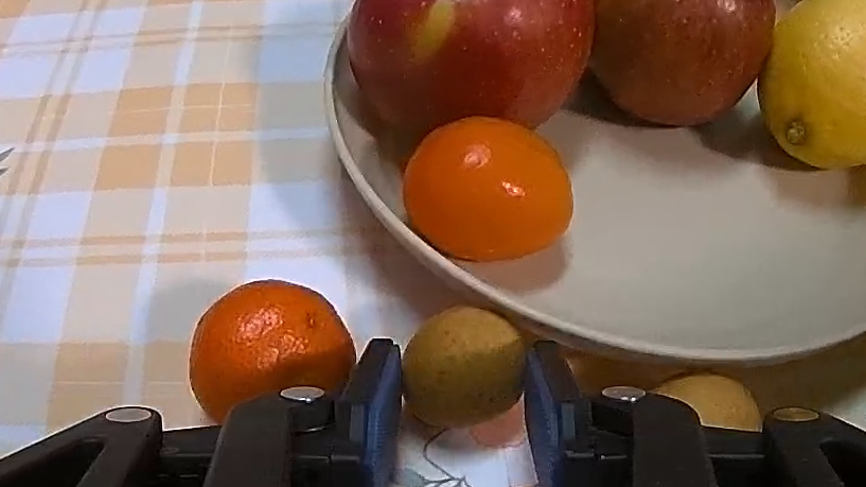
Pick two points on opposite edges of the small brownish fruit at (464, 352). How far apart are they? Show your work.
Physical size ~ 2.4 cm
Edge pixels: (455, 428), (470, 307)
Apparent size = sqrt((470 - 455)**2 + (428 - 307)**2) = 122 px
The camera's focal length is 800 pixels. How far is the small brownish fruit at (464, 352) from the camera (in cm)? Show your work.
Depth = focal length * physical size / apparent size = 800 * 2.4 / 122 = 15.7 cm
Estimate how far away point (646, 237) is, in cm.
22.0
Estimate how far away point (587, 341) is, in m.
0.165
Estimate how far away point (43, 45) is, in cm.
27.4
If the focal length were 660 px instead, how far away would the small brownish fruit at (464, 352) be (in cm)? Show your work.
Depth = focal length * physical size / apparent size = 660 * 2.4 / 122 = 13.0 cm
